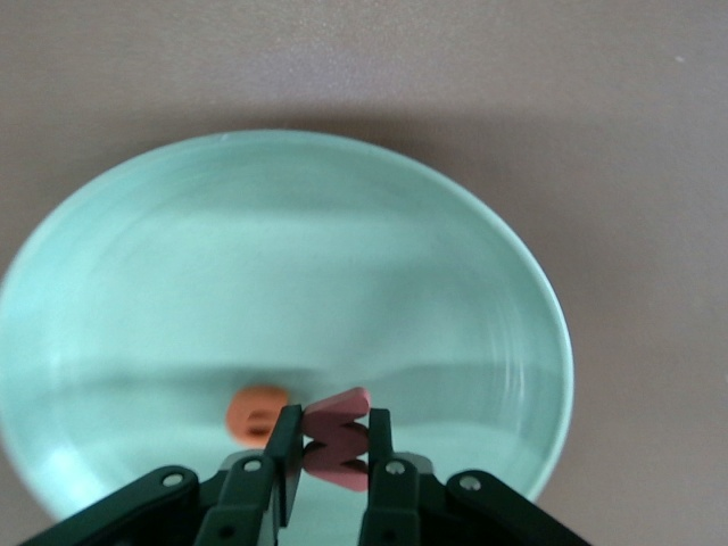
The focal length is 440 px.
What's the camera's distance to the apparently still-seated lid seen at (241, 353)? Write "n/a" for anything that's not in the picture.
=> n/a
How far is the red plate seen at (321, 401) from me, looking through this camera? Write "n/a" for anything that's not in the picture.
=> n/a
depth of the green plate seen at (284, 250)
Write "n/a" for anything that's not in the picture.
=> 15.3 cm.
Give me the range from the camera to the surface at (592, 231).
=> 15.7 cm.
